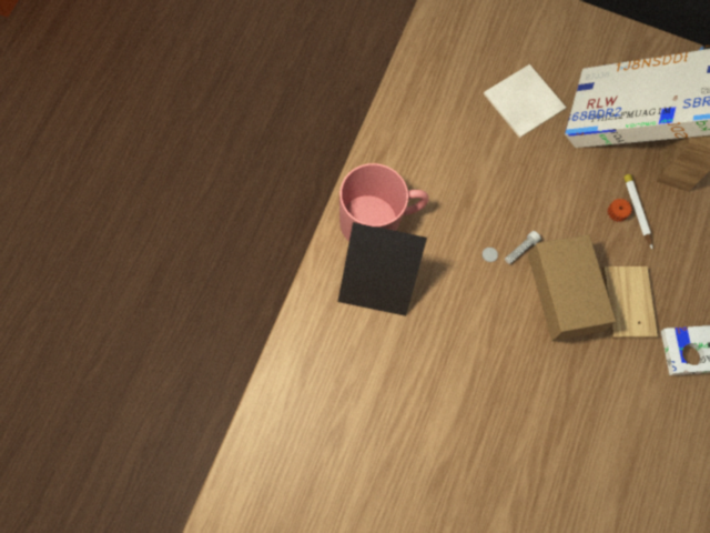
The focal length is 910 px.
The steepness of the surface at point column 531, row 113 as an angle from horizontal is 0 deg.
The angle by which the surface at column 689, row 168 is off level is 90 deg.
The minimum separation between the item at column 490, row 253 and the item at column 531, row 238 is 0.4 inches.
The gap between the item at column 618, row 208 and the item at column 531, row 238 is 4.0 inches.
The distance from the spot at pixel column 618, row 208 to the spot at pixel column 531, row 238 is 4.8 inches.
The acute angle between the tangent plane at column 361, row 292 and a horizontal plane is 64 deg.
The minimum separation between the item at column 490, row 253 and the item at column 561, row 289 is 1.5 inches.
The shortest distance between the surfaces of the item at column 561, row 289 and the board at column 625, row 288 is 0.3 inches.
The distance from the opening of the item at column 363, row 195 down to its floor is 3.3 inches.
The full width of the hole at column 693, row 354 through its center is 1.1 inches.
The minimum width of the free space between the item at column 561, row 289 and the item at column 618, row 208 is 2.4 inches.
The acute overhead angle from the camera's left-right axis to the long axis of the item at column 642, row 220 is 78 deg.
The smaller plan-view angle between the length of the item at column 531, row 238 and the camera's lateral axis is 42 deg.
